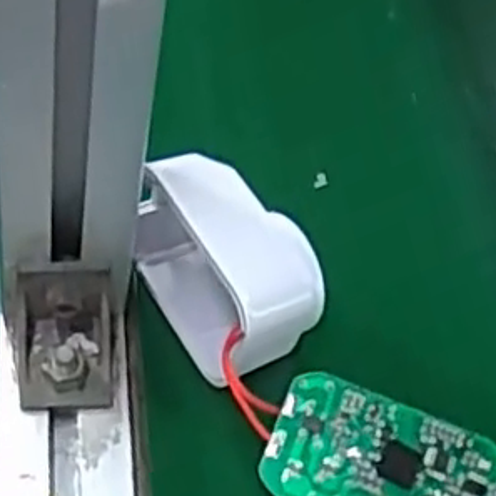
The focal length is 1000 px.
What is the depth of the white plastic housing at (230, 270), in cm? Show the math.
Edge pixels: (161, 159), (281, 359)
Actual size ≈ 7.4 cm
Size in the image = √((281 − 161)² + (359 − 159)²) = 233 px
Distance = focal length × actual size / size in the image = 1000 × 7.4 / 233 = 31.8 cm
